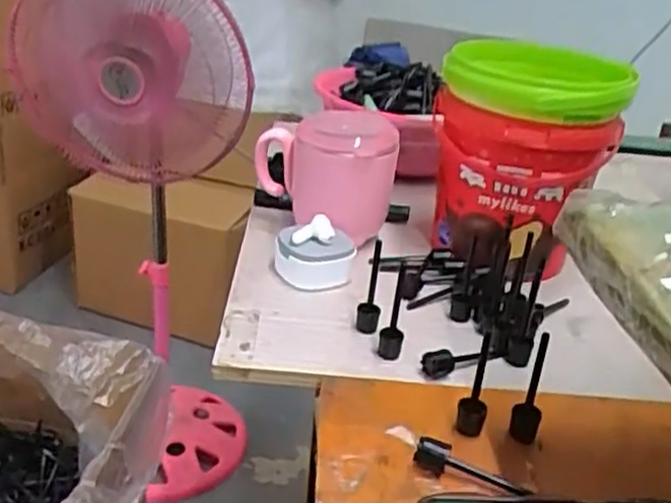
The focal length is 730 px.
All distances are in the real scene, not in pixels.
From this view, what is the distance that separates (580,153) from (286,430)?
110.5cm

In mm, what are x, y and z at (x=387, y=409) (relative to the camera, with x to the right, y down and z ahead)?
(28, 87, 403)

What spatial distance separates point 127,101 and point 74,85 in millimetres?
103

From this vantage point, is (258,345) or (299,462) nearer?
(258,345)

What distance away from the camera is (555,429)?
0.390m

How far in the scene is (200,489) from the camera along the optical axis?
4.113 feet

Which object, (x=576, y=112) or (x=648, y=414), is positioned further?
(x=576, y=112)

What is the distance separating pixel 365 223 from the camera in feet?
2.214

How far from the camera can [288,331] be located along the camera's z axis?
0.469 metres

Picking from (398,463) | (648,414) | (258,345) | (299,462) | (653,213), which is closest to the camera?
(653,213)

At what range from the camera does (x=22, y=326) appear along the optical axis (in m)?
0.873

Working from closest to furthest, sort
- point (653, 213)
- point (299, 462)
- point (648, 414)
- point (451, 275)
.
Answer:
point (653, 213), point (648, 414), point (451, 275), point (299, 462)

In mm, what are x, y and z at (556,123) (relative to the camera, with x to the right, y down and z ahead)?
(145, -84, 482)

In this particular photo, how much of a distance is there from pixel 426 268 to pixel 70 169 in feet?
4.103

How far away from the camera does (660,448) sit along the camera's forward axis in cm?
38.3

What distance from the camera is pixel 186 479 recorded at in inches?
49.64

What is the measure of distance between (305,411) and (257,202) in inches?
36.50

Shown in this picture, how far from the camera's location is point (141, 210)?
1.514m

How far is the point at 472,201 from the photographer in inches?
20.83

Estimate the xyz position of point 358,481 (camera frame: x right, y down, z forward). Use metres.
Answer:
(0.011, 0.110, 0.352)

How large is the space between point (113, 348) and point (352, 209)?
0.377 meters

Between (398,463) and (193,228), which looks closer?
(398,463)

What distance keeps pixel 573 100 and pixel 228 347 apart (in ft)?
0.881
